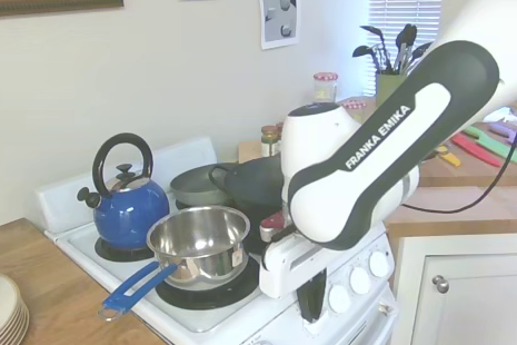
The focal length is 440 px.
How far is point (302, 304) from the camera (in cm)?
69.2
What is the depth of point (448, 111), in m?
0.363
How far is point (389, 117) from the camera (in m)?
0.395
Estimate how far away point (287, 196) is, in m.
0.605
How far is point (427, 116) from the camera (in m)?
0.375
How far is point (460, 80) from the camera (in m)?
0.353
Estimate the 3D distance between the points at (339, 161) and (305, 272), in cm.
24.5
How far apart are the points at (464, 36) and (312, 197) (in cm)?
19.8
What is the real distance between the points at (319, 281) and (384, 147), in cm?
33.1
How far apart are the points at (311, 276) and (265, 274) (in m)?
0.096
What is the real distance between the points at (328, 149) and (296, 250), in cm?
14.8
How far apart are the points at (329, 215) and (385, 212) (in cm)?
7.3
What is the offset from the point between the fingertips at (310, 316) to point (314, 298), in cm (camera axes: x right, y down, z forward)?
-0.1, -3.7, -3.1
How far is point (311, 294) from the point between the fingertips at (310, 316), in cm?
6.1
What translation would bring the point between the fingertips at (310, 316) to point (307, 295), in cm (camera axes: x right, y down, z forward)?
-1.4, -4.5, -4.0
